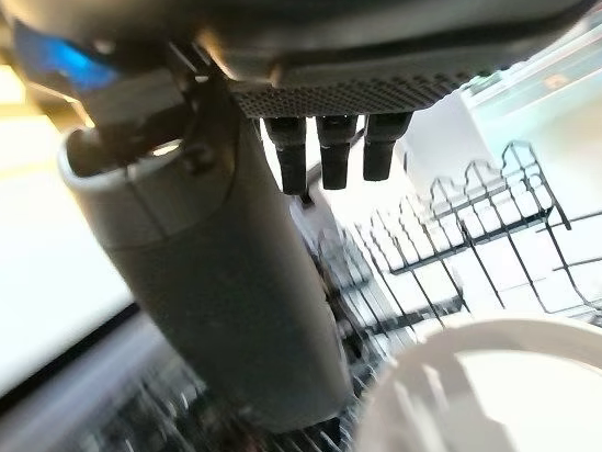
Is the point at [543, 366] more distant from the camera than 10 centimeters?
yes
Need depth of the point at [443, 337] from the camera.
23.1 centimeters
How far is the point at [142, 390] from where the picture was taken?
23.4 centimeters
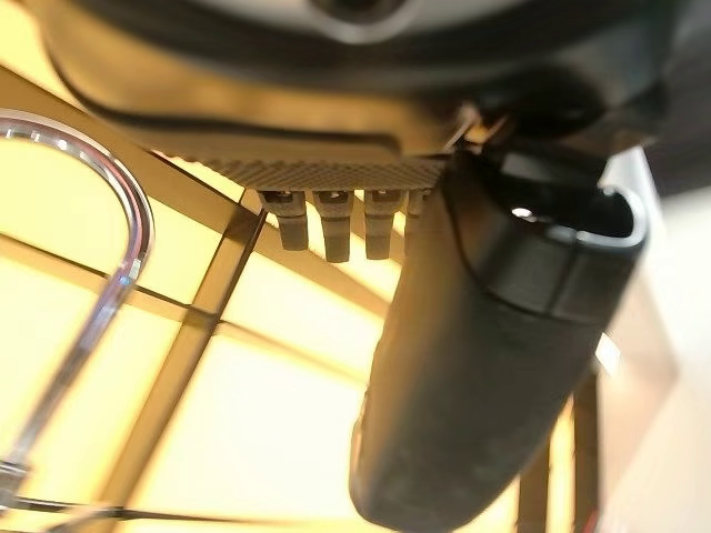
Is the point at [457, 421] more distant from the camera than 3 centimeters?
yes
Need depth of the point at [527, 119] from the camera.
5.0 centimeters
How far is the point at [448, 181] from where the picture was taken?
6.2 centimeters
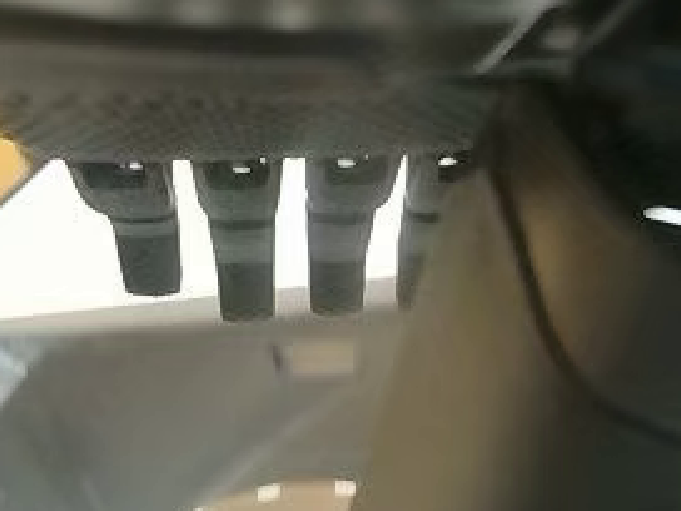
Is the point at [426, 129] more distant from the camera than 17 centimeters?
no
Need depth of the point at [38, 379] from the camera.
47.0 centimeters
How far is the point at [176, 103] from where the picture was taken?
6.9 centimeters
